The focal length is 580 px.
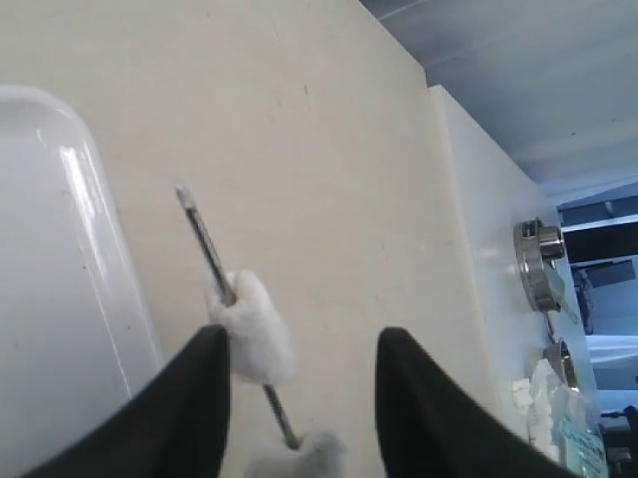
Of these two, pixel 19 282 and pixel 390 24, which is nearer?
pixel 19 282

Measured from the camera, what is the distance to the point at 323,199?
1.672 ft

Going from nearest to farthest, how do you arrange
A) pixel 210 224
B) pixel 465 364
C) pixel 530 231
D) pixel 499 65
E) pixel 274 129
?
pixel 210 224 < pixel 274 129 < pixel 465 364 < pixel 499 65 < pixel 530 231

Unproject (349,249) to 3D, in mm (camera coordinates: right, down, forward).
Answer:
(28, 10, 536)

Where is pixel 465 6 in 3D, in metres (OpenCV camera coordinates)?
(0.239, -0.381, 0.954)

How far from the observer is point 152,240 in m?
0.308

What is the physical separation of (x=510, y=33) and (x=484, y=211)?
1.071 ft

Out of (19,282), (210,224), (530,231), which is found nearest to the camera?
(19,282)

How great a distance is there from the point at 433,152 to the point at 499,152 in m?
0.538

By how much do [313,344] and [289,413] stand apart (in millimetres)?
61

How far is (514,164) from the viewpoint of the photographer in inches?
60.17

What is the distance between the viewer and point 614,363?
11.234 feet

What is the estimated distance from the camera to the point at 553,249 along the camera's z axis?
4.064 ft

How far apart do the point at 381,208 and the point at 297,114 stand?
18.0 cm

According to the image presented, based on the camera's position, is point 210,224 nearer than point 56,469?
No

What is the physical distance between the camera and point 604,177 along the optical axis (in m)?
2.096

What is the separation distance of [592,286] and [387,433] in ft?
19.130

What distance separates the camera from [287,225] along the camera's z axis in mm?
442

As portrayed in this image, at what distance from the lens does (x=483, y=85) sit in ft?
4.104

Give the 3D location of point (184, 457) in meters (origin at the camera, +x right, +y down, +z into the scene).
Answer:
(-0.019, 0.030, 0.083)

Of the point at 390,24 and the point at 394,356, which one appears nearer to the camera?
the point at 394,356

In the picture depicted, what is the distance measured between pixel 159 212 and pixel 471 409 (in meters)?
0.257

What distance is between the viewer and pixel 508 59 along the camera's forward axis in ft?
3.796
